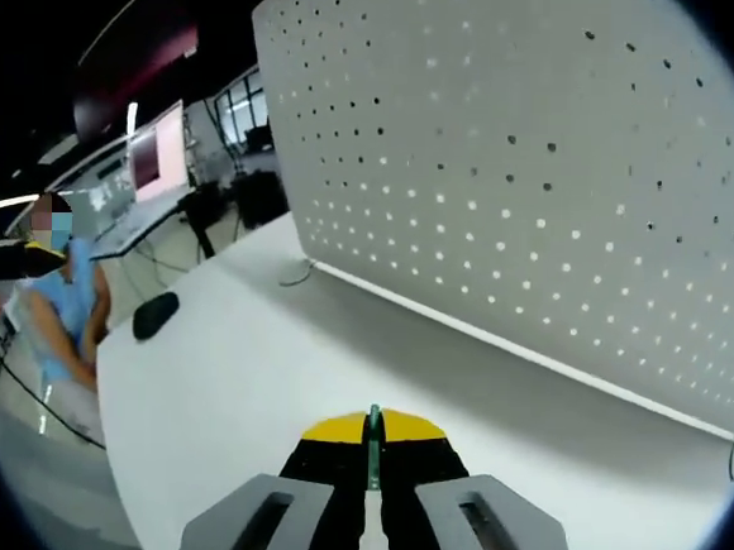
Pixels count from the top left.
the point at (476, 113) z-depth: 5.4 inches
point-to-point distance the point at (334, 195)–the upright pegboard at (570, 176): 8.6 inches
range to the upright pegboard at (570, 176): 4.6 inches
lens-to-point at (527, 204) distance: 5.8 inches
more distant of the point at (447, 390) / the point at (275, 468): the point at (447, 390)
